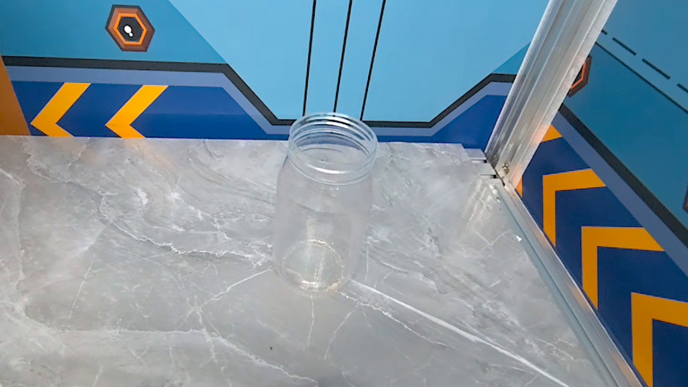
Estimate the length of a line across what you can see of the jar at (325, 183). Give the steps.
Real size ~ 13.8 cm
Edges: (315, 290), (332, 113)
Size in pixels = sqrt((332 - 315)**2 + (290 - 113)**2) = 178 px
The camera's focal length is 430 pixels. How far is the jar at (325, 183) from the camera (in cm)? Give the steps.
Distance from the camera = focal length * real size / size in pixels = 430 * 13.8 / 178 = 33.3 cm
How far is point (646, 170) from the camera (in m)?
0.383
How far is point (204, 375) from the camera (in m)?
0.309
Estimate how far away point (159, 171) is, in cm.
45.7
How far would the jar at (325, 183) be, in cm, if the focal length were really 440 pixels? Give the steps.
Distance from the camera = focal length * real size / size in pixels = 440 * 13.8 / 178 = 34.1 cm
